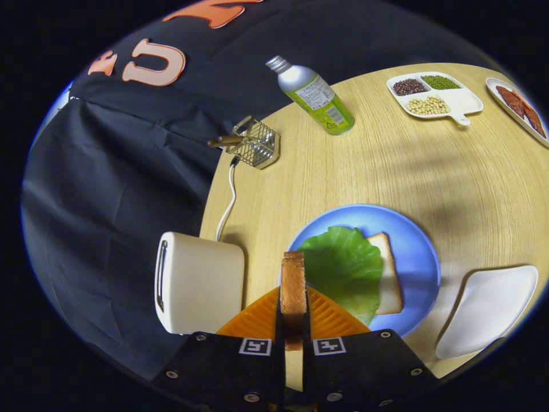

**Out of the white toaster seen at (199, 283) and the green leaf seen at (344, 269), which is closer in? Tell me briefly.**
The green leaf is nearer the lens.

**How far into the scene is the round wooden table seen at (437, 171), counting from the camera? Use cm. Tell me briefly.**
About 16.5 cm from the camera.

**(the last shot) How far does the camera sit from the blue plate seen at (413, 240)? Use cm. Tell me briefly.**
Depth: 15.0 cm.

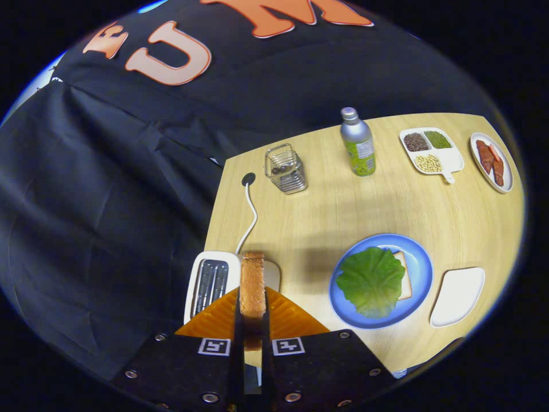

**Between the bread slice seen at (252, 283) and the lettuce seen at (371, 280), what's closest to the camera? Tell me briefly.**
The bread slice, by the look of it.

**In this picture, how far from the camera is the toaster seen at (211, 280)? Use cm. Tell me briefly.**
Approximately 30.4 cm.

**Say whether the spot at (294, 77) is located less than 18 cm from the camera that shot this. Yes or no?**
no

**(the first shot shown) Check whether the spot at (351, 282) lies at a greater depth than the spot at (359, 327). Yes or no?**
yes

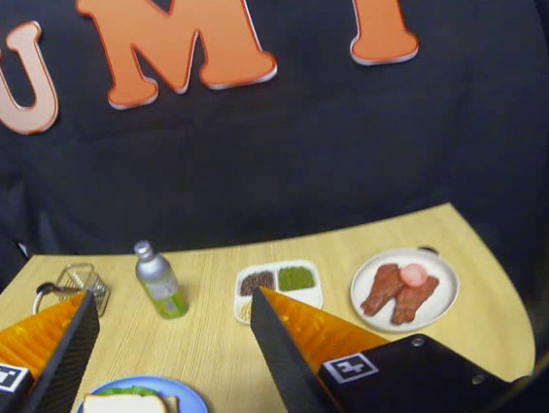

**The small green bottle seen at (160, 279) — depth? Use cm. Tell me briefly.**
The depth is 48.3 cm.

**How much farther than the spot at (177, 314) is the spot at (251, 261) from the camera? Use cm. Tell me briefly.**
Just about 15.2 cm.

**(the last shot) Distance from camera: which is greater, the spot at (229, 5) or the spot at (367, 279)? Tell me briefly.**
The spot at (367, 279).

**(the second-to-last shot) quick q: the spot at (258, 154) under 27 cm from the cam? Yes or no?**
no

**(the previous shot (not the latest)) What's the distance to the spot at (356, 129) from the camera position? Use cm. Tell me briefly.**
Its depth is about 28.9 cm.

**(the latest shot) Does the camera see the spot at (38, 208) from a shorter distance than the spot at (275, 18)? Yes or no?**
no

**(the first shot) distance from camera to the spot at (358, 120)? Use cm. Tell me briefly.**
The spot at (358, 120) sits about 29.0 cm away.

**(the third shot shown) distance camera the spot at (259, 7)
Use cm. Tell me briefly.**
Somewhere near 44.8 cm.

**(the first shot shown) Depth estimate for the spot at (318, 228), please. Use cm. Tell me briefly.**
It's roughly 24.4 cm from the lens.

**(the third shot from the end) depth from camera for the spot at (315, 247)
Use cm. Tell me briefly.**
23.3 cm.

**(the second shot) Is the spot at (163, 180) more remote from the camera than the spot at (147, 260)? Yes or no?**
yes

